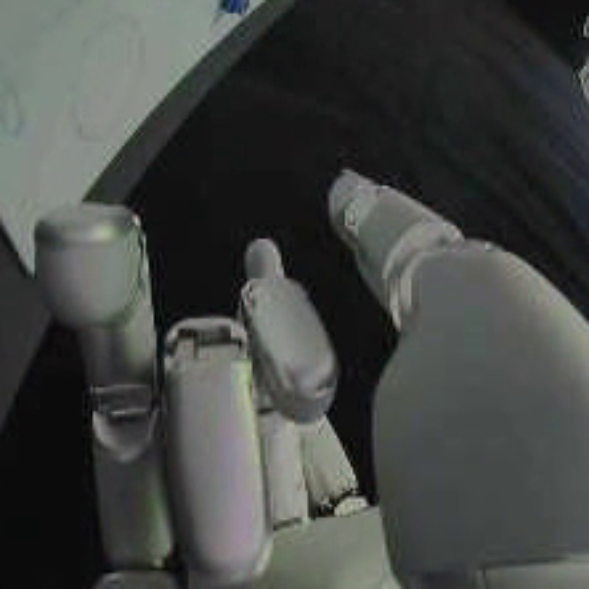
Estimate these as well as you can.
Let me know the depth of the spot at pixel (585, 285).
=> approximately 102.2 cm
How far is the spot at pixel (112, 41) from where the picture was taken?
=> approximately 18.3 cm
Okay, the spot at pixel (494, 155) versus the spot at pixel (70, 136): which one's closer to the camera?
=> the spot at pixel (70, 136)
Estimate the camera's range to the spot at pixel (555, 6).
=> approximately 196.2 cm
Find the depth of the spot at pixel (460, 165).
=> approximately 100.2 cm
Determine the distance from the spot at pixel (460, 165) to the spot at pixel (585, 285).
=> approximately 62.1 cm
